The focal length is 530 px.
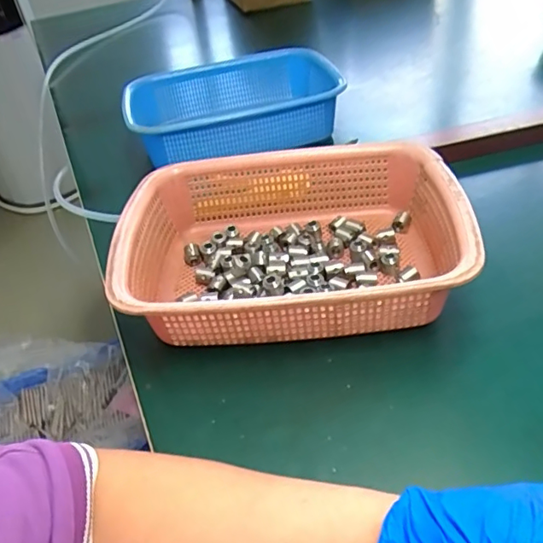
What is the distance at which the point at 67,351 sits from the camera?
121.7 cm

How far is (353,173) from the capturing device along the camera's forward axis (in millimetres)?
553

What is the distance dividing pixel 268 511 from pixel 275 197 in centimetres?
36.1

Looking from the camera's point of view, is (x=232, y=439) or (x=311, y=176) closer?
(x=232, y=439)

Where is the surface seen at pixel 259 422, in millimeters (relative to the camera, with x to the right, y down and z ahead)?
(-9, 112, 397)

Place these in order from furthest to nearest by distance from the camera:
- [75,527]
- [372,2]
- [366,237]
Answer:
[372,2]
[366,237]
[75,527]

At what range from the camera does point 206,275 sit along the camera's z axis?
51.5 centimetres

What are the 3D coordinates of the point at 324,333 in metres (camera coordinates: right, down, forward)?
(0.043, 0.050, 0.432)

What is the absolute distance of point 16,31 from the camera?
203.9 cm

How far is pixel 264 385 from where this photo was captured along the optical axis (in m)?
0.420

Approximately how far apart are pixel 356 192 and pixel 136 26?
1.104 meters

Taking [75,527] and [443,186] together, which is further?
[443,186]

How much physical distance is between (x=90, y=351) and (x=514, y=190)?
968mm

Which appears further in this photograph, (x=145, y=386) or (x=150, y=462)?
(x=145, y=386)

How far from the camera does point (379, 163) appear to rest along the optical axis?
0.544 meters

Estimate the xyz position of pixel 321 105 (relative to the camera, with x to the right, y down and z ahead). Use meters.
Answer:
(0.064, -0.214, 0.687)

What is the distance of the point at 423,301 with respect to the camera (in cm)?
40.7

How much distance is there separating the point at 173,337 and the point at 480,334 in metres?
0.248

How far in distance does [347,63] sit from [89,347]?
88.1cm

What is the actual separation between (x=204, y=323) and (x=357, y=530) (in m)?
0.207

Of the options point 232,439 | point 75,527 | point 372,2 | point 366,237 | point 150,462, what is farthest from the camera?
point 372,2

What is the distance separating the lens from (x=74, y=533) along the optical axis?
27.1 cm

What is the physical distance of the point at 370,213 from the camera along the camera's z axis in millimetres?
564
